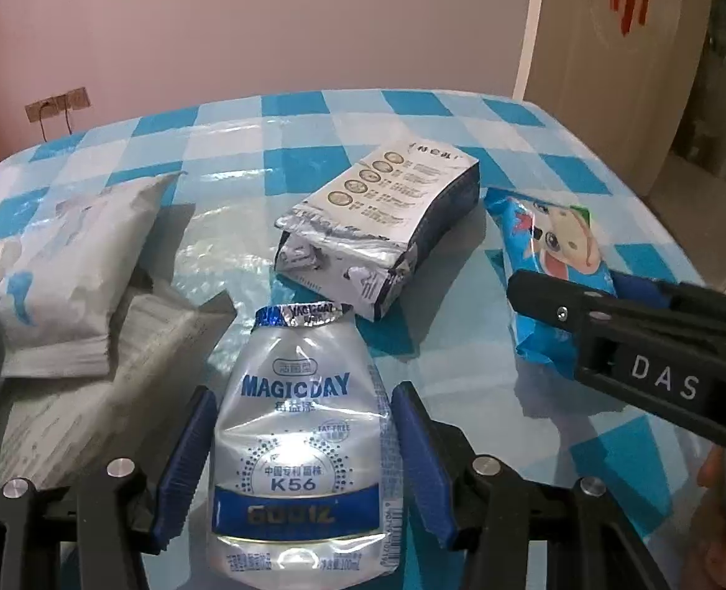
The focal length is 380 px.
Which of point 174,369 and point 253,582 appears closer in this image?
point 253,582

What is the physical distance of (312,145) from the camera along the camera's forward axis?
245 mm

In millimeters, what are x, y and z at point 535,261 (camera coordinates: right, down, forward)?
(76, -14, 155)

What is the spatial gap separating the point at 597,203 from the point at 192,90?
135.2 cm

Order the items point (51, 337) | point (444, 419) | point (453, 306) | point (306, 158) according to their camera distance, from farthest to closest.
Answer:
point (306, 158)
point (453, 306)
point (444, 419)
point (51, 337)

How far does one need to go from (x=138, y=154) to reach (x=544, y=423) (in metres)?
0.30

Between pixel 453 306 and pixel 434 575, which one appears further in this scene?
pixel 453 306

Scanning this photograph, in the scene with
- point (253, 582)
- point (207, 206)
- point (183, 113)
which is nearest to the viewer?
point (253, 582)

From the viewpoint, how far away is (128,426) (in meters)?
0.09

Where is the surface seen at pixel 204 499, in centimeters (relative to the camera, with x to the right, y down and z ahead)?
(-4.9, 6.8, 10.4)

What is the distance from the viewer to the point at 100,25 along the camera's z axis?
834 millimetres

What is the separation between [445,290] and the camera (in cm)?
17.2

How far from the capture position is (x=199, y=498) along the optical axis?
10.3 cm

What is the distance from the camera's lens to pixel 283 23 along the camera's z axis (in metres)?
1.00

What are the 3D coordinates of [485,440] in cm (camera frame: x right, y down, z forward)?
(4.7, 5.3, 12.8)

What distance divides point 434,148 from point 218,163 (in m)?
0.14

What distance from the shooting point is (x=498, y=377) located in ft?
0.48

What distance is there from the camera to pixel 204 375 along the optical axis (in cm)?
13.1

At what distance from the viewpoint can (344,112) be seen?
0.939ft

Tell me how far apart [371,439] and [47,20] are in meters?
1.64

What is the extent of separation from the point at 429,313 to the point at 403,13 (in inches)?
49.77

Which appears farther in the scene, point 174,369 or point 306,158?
point 306,158

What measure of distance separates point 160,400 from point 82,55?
152.6 centimetres
